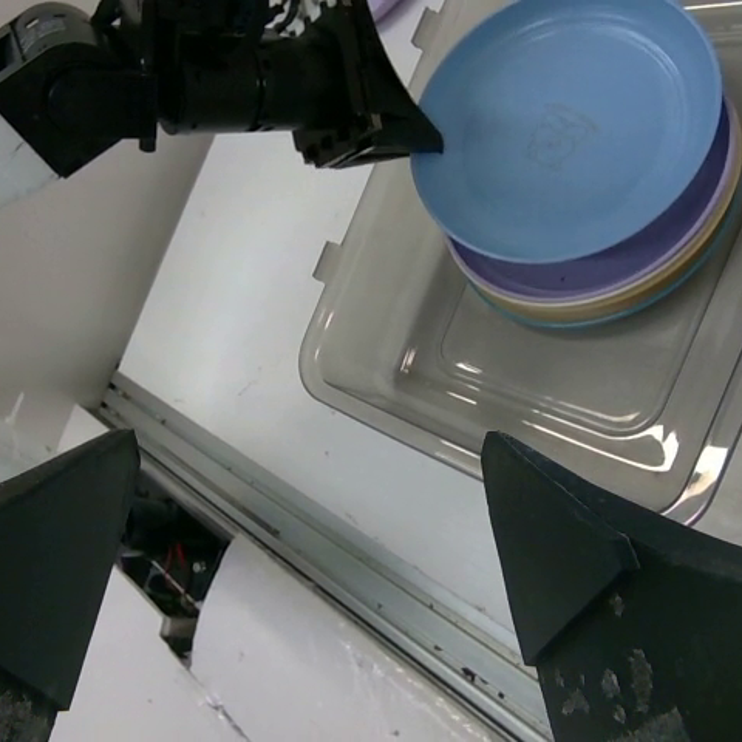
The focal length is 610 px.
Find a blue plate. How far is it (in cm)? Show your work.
Position in the image: (575, 108)
Opposite edges: (441, 132), (714, 132)
Span in pixels = 714 - 441 = 273 px
Real span ≈ 17.7 cm
Depth = focal length * real span / span in pixels = 610 * 17.7 / 273 = 39.5 cm
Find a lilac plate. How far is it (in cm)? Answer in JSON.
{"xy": [589, 277], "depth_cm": 39.1}
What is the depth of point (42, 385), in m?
0.837
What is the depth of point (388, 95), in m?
0.394
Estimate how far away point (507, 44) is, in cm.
43.4
